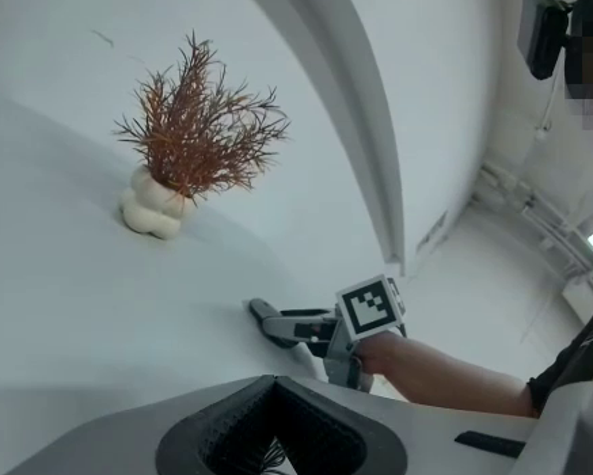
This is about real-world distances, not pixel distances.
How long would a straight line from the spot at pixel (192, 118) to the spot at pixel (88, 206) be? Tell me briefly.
About 18.1cm, straight-line.
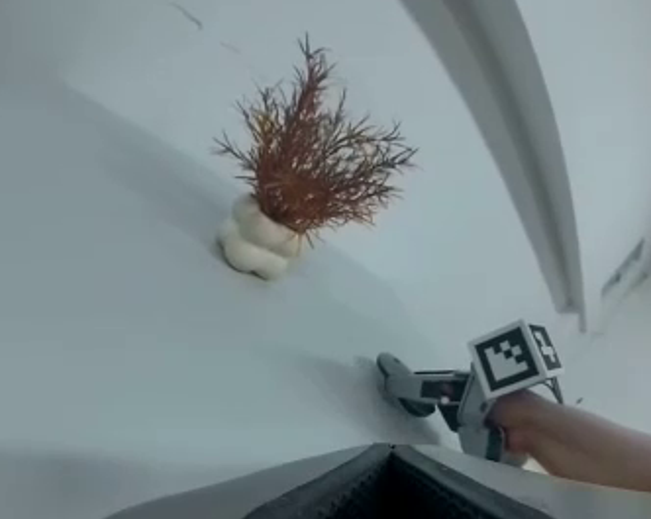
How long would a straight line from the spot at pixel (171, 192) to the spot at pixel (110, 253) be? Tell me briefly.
About 21.8cm, straight-line.
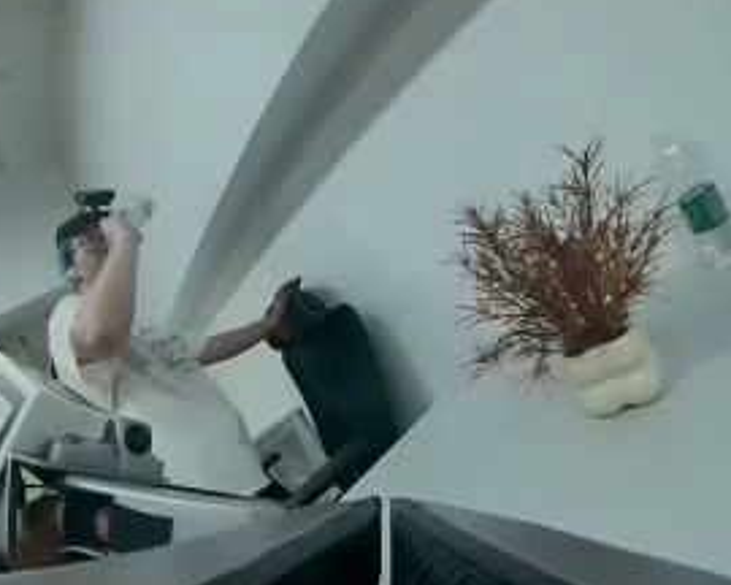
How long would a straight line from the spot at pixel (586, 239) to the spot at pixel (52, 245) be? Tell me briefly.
About 311.5cm, straight-line.
